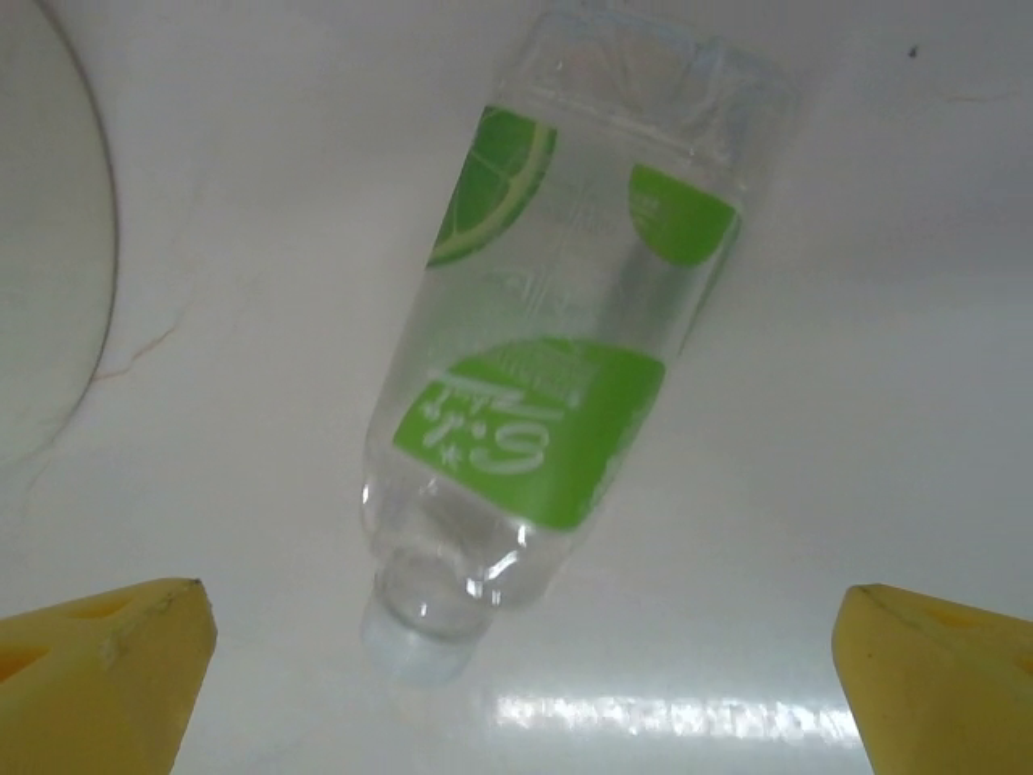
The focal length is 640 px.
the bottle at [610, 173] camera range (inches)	4.4
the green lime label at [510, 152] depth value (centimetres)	11.9
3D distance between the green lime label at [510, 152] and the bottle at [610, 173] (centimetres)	2.0
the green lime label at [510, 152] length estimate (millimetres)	26
